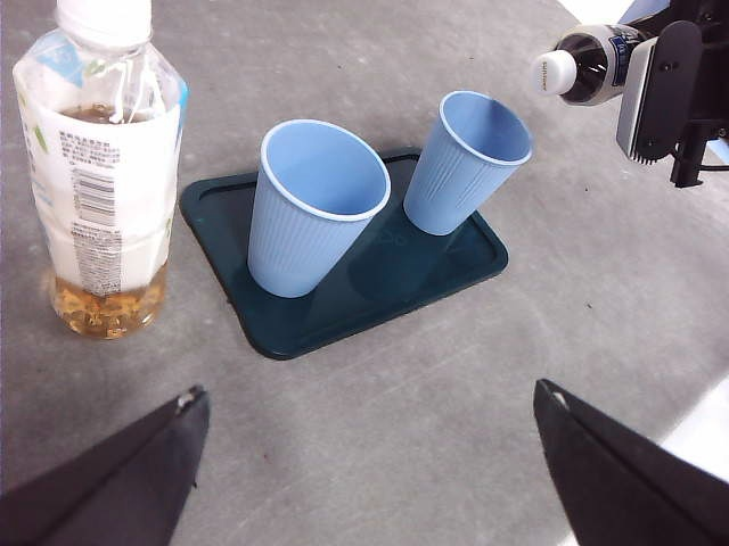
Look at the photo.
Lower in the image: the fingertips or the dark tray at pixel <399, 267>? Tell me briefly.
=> The fingertips are lower in the image.
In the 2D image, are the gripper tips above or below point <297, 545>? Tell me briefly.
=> In the 2D image, the gripper tips are above point <297, 545>.
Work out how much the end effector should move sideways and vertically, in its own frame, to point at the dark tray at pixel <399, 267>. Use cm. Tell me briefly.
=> Go 2.1 centimetres to the right and 7.7 centimetres down.
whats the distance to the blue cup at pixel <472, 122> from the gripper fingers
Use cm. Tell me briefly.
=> Around 37.0 centimetres to the blue cup at pixel <472, 122>.
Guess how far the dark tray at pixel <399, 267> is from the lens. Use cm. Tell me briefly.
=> About 43.7 centimetres from the camera.
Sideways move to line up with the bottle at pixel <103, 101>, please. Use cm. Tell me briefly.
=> Looks like 10.3 centimetres to the left.
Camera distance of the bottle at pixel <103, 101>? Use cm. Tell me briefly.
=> Looks like 19.6 centimetres.
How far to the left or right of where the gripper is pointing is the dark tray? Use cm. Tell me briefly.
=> I'd say 2.1 centimetres to the right.
